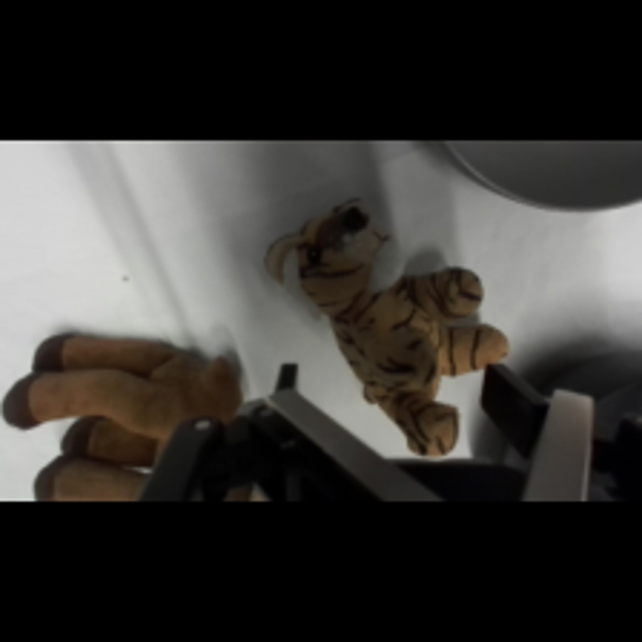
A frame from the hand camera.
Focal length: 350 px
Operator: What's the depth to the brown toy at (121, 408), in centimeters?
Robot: 19.1 centimeters
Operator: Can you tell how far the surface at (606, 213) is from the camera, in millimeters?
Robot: 220 millimeters
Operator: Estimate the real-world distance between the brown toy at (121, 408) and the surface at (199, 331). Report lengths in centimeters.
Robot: 6.5 centimeters
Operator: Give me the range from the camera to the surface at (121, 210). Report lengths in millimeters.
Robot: 206 millimeters
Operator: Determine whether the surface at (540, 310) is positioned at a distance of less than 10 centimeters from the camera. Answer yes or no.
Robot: No
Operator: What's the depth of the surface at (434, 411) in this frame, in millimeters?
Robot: 165 millimeters
